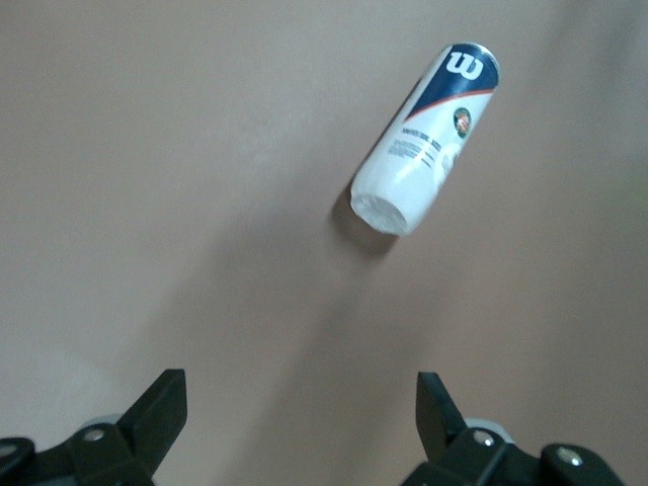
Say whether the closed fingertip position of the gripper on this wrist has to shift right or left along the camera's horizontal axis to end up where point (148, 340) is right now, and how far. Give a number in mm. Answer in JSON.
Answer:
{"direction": "left", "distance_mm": 132}

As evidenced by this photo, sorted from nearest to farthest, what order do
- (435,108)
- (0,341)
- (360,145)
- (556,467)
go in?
(556,467) < (0,341) < (435,108) < (360,145)

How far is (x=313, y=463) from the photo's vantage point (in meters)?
0.346

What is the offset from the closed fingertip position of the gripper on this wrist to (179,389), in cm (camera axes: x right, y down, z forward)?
(-4.4, -1.0, -1.9)

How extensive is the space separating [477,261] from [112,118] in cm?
39.6

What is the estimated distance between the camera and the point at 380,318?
39.4cm

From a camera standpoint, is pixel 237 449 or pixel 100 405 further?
pixel 237 449

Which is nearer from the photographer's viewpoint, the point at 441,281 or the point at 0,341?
the point at 0,341

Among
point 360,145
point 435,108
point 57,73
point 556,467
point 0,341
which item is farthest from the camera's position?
point 360,145

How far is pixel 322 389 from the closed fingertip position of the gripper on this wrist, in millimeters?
207

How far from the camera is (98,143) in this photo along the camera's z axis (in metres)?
0.320

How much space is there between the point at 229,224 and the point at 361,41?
10.40 inches

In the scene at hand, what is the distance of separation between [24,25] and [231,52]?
0.163m

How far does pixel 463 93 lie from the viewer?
38.8 cm

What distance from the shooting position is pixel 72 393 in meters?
0.287

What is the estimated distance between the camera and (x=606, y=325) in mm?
520

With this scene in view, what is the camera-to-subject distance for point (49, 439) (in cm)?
27.8

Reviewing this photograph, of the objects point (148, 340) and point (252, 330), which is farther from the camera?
point (252, 330)

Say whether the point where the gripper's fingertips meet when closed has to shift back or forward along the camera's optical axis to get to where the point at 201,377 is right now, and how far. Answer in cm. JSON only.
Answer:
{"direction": "forward", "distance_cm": 15.8}

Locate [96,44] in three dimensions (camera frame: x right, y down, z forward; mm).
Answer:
(-197, -174, 332)

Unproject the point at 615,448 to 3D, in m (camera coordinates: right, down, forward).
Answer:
(0.361, 0.252, 0.489)

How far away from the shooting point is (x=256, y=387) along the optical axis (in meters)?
0.337

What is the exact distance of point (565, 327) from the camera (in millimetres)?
490

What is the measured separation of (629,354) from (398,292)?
37.1cm

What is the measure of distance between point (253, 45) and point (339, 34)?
103 millimetres

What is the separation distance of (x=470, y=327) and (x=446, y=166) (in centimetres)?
18.3

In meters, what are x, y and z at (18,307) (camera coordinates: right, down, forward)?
(-0.225, 0.044, 0.283)
